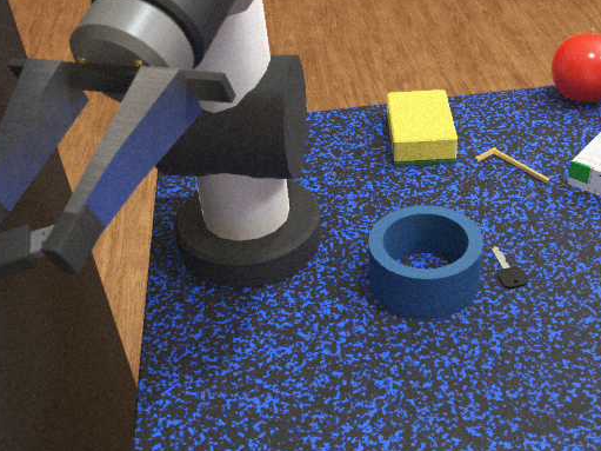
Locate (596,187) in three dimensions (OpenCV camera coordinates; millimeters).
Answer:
(304, -39, 797)

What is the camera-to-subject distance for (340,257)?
0.76 m

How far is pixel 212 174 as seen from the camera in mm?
699

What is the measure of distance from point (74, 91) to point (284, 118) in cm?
24.9

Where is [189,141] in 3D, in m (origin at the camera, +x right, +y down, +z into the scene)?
(-0.091, -0.069, 0.664)

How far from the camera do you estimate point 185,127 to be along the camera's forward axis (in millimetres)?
392

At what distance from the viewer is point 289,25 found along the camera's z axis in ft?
8.48

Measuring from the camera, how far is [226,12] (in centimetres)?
43.9

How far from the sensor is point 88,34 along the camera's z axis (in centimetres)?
39.2

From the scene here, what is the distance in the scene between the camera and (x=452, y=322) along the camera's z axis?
68.3 cm

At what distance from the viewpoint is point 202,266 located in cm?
73.6

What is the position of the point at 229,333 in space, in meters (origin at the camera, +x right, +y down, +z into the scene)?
(-0.061, 0.094, 0.697)

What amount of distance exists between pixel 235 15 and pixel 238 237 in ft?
0.71

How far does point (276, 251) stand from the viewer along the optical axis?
2.375 feet
